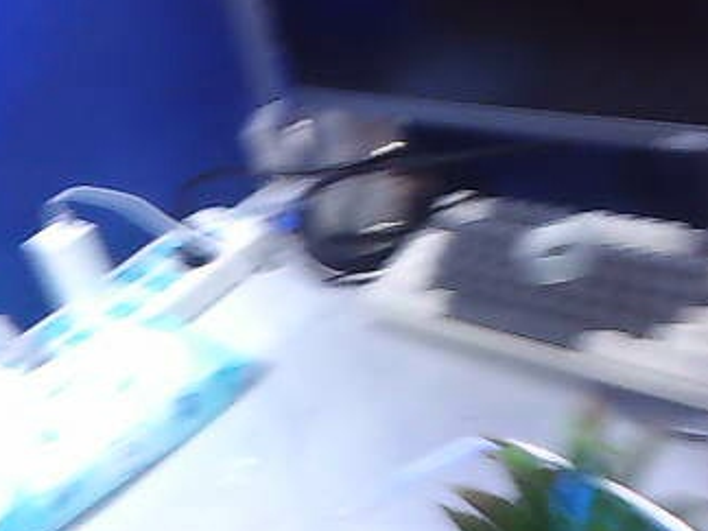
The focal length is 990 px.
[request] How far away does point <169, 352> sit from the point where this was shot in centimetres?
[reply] ~74.6 cm
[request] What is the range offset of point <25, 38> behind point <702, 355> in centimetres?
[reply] ~22.0 cm
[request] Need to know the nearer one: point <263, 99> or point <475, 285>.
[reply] Point <475, 285>
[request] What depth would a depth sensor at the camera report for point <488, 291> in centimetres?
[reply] ~72.7 cm
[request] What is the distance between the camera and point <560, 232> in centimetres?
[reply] ~71.8 cm
